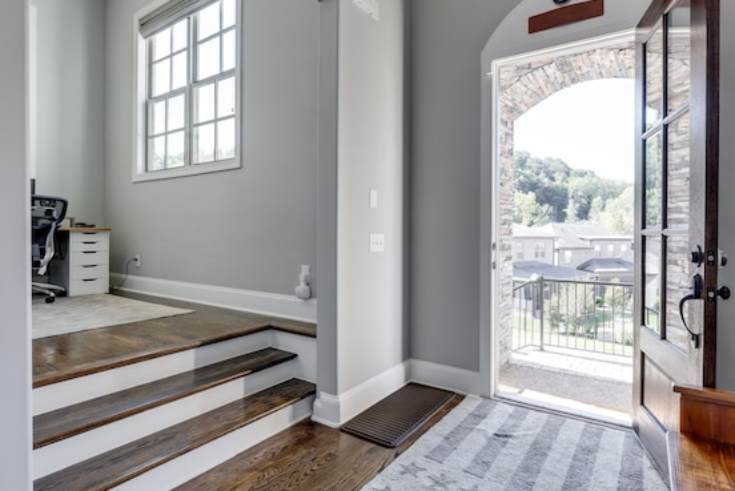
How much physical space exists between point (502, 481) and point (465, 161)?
184cm

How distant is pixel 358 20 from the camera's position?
244cm

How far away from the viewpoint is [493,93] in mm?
2648

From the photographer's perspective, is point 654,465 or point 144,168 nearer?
point 654,465

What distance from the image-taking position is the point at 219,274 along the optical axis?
382cm

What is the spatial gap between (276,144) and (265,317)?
1371 mm

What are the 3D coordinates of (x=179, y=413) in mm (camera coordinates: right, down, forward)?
(-919, 817, 2076)

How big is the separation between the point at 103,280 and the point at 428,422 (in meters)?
3.83

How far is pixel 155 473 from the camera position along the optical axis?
1744mm

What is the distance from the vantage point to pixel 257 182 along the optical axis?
3501 mm

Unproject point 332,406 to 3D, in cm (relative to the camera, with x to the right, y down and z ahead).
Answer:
(-20, 90, 238)

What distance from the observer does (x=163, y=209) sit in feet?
14.2

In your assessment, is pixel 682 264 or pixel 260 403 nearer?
pixel 682 264

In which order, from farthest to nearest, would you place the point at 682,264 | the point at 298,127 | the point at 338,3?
the point at 298,127 > the point at 338,3 > the point at 682,264

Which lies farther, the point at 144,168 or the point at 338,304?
the point at 144,168

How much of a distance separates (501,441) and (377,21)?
2543mm

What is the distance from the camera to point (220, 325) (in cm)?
294

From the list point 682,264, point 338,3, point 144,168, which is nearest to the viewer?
point 682,264

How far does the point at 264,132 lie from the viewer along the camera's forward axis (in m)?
3.43

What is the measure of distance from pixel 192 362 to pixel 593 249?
4.53m

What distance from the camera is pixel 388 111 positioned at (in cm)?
276

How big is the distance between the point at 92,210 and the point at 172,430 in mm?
3976

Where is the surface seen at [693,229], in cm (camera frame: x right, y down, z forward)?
(117, -6, 149)
